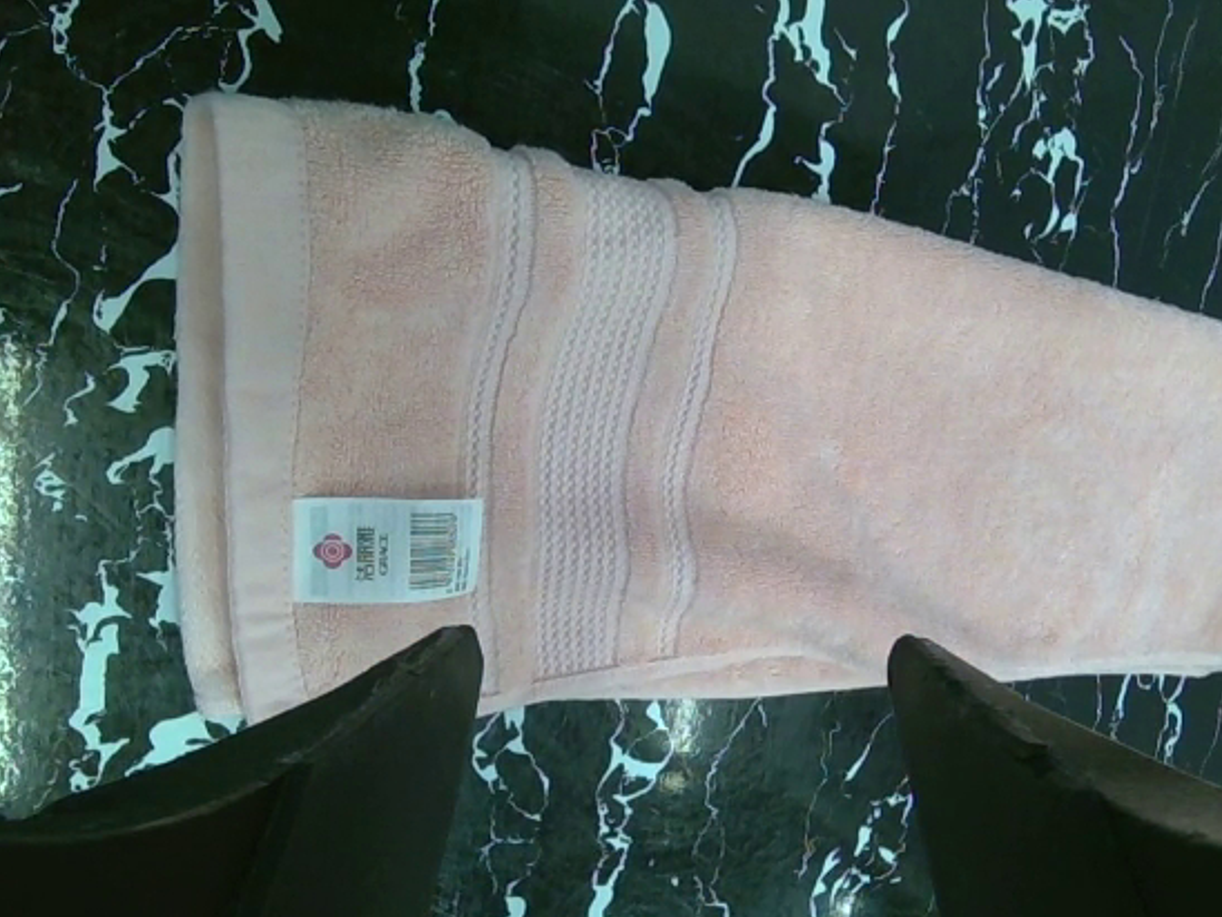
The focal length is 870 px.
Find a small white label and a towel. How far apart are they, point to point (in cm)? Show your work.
Small white label: at (366, 552), depth ≈ 23.4 cm
Towel: at (768, 436), depth ≈ 28.6 cm
Offset in the image plane ≈ 11.9 cm
Depth offset = 28.6 − 23.4 = 5.2 cm
Straight-line distance = √(offset in the image plane² + depth offset²) = √(11.9² + 5.2²) = 13.0 cm
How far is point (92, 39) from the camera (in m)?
0.194
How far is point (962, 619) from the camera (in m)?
0.340
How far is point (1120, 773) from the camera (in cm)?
8.5
